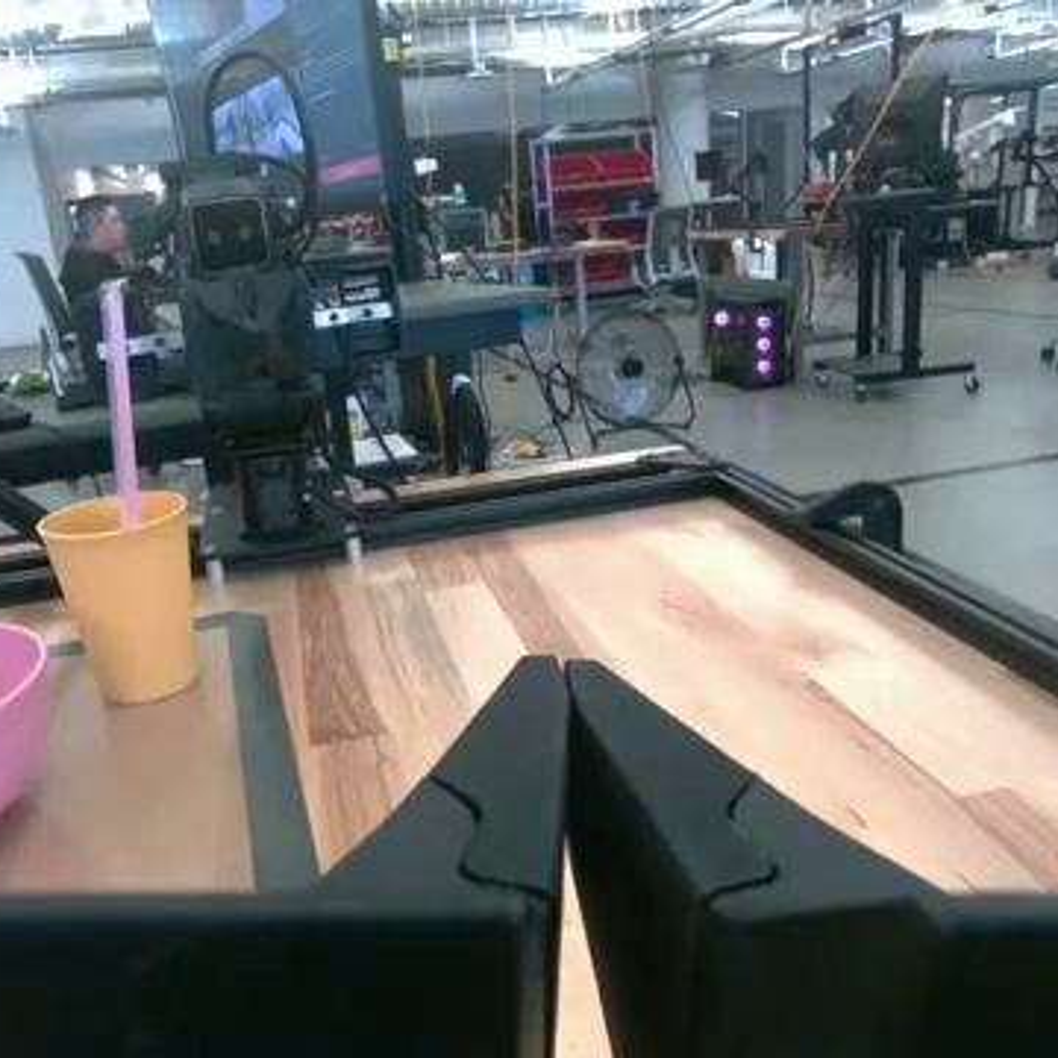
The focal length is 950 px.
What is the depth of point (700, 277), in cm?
510.4
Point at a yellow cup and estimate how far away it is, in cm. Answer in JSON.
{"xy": [121, 568], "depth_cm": 50.1}
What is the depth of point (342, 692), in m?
0.526
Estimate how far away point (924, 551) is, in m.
2.860
